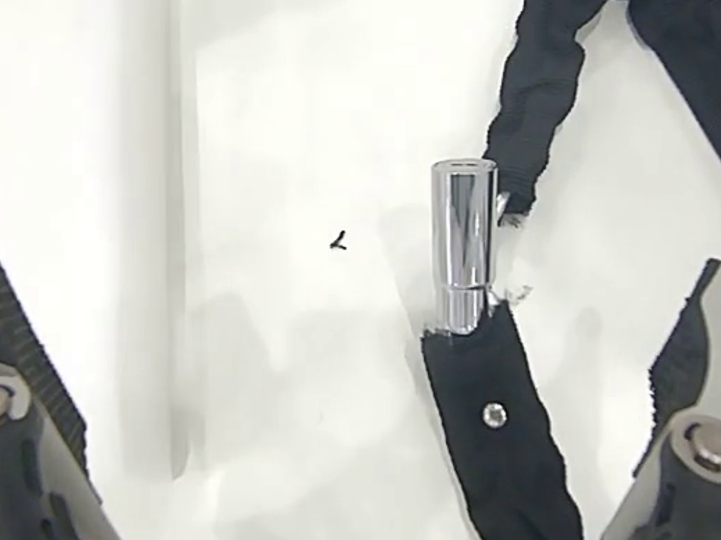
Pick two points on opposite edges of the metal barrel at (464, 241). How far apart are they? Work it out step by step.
Physical span ≈ 5.1 cm
Opposite edges: (461, 335), (467, 159)
Span in the image = √((467 - 461)² + (335 - 159)²) = 176 px
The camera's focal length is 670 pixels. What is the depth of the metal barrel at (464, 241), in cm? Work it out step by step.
Depth = focal length × physical span / span in the image = 670 × 5.1 / 176 = 19.4 cm
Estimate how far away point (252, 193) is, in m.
0.233
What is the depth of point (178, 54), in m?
0.253
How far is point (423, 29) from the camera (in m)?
0.250
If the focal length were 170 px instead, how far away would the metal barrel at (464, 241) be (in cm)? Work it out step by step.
Depth = focal length × physical span / span in the image = 170 × 5.1 / 176 = 4.9 cm
